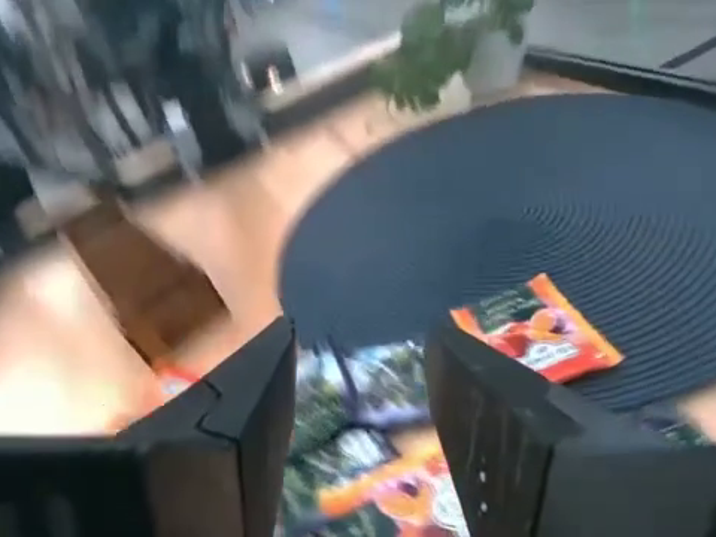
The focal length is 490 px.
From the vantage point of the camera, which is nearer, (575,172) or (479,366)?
(479,366)

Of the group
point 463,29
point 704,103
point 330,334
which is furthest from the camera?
point 463,29

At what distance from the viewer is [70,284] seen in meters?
0.521

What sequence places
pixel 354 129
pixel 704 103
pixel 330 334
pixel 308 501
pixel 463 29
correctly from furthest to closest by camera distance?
pixel 354 129 > pixel 463 29 > pixel 704 103 > pixel 330 334 > pixel 308 501

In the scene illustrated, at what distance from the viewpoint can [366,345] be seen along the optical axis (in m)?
0.332

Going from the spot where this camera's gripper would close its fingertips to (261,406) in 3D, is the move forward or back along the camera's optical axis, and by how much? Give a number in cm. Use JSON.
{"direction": "back", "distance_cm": 4.3}

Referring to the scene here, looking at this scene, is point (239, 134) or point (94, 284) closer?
point (94, 284)

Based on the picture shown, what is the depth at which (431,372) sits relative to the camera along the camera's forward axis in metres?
0.101

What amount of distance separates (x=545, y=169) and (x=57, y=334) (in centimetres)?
48.0

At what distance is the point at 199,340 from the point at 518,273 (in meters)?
0.250

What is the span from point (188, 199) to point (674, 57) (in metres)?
0.539

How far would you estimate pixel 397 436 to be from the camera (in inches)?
10.78

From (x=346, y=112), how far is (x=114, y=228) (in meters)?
0.331

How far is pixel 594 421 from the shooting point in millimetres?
66

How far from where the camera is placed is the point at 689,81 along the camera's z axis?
0.451 metres

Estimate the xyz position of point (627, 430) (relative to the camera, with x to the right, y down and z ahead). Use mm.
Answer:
(34, 21, 64)

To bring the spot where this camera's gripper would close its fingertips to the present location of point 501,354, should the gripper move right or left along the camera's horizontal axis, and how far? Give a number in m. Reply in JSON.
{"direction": "right", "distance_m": 0.024}

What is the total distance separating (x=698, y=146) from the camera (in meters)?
0.396

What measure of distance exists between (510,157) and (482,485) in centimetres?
42.1

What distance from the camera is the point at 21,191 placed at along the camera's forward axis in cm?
61.8

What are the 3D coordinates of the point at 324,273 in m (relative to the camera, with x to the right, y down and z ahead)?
(-0.029, 0.004, 0.406)

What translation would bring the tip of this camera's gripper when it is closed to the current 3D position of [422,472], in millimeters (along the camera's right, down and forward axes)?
(31, 85, 139)

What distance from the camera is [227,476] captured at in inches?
2.00

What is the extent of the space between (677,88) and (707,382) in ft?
1.035

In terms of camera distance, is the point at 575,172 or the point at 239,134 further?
the point at 239,134

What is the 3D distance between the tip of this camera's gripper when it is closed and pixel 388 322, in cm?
23.6

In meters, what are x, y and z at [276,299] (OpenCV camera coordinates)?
(-0.068, 0.025, 0.400)
